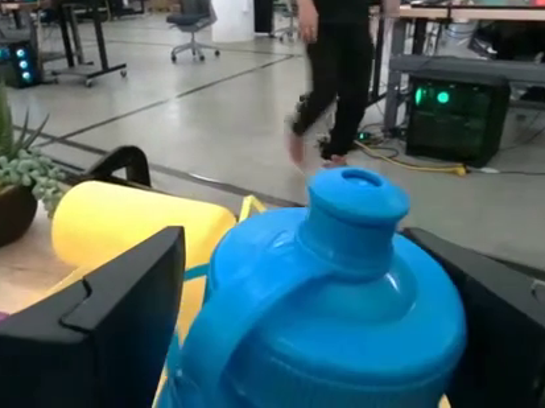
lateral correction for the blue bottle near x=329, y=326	0.2 centimeters right.
